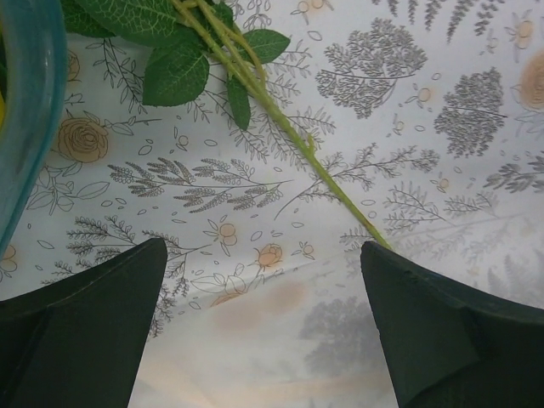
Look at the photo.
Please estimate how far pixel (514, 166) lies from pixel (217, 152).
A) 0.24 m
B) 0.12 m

A

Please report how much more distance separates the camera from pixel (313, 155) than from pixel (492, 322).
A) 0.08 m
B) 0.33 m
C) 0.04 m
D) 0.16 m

D

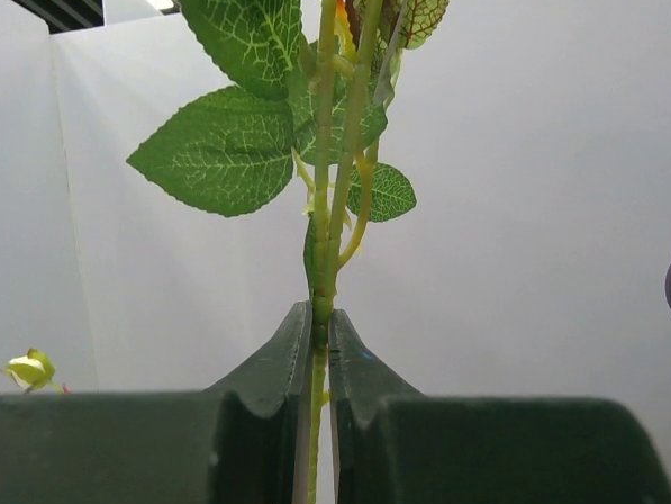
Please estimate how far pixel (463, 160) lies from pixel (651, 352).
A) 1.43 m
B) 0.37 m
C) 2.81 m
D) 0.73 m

B

